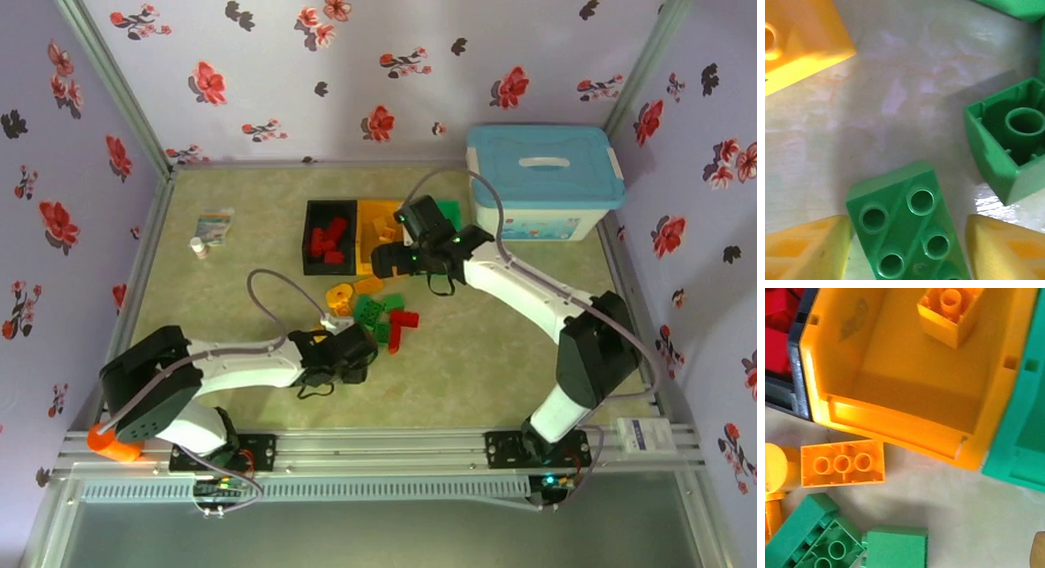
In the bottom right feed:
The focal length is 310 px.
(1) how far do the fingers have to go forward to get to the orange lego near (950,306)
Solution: It's 5.9in.
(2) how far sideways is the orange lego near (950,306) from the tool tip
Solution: That's 1.7in right.
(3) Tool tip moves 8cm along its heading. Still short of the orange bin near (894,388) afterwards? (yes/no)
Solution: yes
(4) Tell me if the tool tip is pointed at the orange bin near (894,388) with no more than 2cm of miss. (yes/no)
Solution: yes
